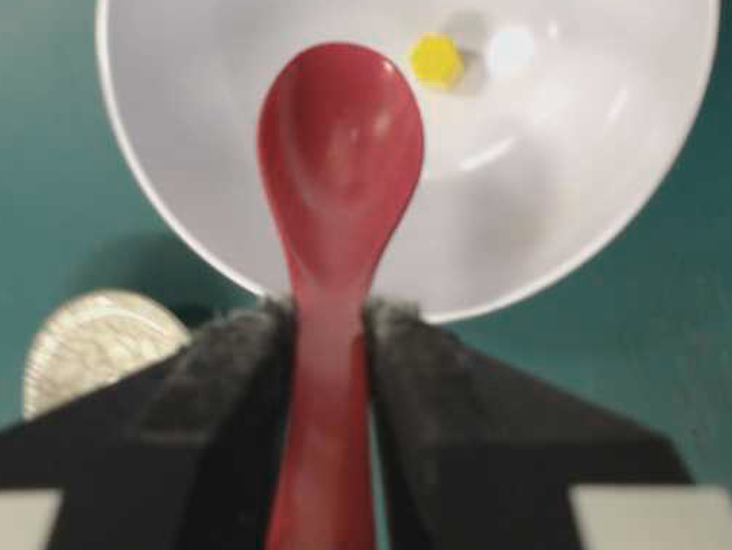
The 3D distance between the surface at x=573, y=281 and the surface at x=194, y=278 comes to 12 cm.
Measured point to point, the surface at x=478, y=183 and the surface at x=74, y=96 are 15 cm apart.
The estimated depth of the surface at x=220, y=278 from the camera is 31 cm.
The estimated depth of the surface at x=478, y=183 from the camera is 26 cm.
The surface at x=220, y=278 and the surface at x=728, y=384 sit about 16 cm from each other.
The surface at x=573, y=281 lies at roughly 28 cm from the camera.
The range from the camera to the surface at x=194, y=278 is 31 cm.
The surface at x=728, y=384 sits 27 cm from the camera.
